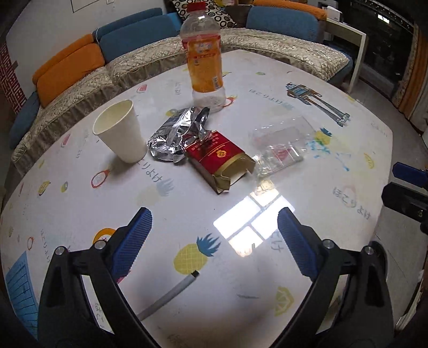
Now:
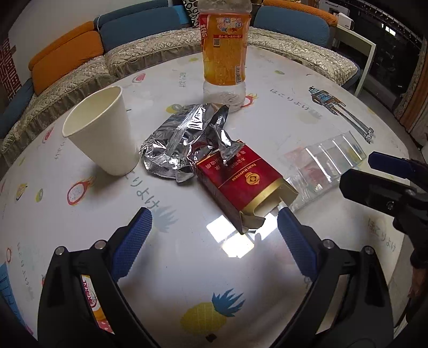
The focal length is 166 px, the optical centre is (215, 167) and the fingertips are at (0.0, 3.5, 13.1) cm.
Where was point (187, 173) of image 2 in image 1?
[180, 155]
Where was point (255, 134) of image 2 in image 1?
[232, 126]
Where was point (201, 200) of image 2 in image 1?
[190, 173]
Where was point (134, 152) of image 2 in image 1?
[143, 145]
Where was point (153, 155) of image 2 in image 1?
[157, 146]
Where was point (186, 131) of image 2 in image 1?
[179, 128]
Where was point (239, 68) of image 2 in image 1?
[215, 78]
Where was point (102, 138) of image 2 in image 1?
[121, 136]
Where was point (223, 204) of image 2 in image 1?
[204, 173]
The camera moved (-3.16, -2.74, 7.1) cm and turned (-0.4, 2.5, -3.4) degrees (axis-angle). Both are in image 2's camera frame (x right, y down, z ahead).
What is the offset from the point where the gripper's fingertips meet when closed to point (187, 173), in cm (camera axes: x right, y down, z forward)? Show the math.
In image 1: (180, 155)
Lens distortion: small
With the camera's turn undone = (180, 155) rotated by (0.4, -2.5, 3.4) degrees = (173, 151)
Shift in y = 151 - 173 = -22 px
Pixels from centre = 151 - 167 = -16 px
Depth = (focal length · move down - pixels from centre · move ahead) / shift = (166 · (-2.74) - (-16) · 7.1) / (-22) = (-454.84 - (-113.6)) / (-22) = -341.24 / (-22) = 15.5 cm
Right of the camera = (x - centre x) · depth / focal length = (187 - 215) · 15.5 / 166 = -2.6 cm
Down from the camera = (y - centre y) · depth / focal length = (173 - 167) · 15.5 / 166 = 0.6 cm
From the fingertips = (right, down, depth) - fingertips = (-2.6, 0.6, 15.5) - (0.0, 3.5, 13.1) = (-2.6, -2.9, 2.4) cm
Between the fingers? no
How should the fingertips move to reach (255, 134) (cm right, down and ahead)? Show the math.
In image 1: (232, 126)
Lens distortion: small
With the camera's turn undone = (232, 126) rotated by (0.4, -2.5, 3.4) degrees = (227, 126)
Shift in x = 227 - 255 = -28 px
Pixels from centre = 227 - 215 = 12 px
Depth = (focal length · move right - pixels from centre · move ahead) / shift = (166 · (-3.16) - 12 · 7.1) / (-28) = (-524.56 - 85.2) / (-28) = -609.76 / (-28) = 21.8 cm
Right of the camera ≈ 5.5 cm
Down from the camera ≈ -4.4 cm
From the fingertips = (right, down, depth) - fingertips = (5.5, -4.4, 21.8) - (0.0, 3.5, 13.1) = (5.5, -7.9, 8.7) cm
Between the fingers? no
